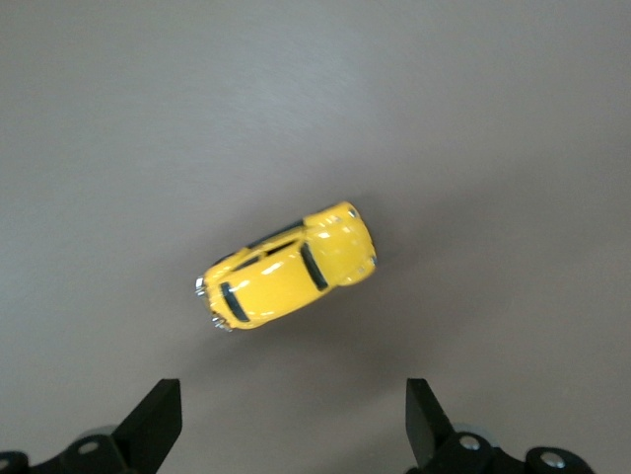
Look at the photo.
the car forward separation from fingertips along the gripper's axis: 5.3 centimetres
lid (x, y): no lid in view
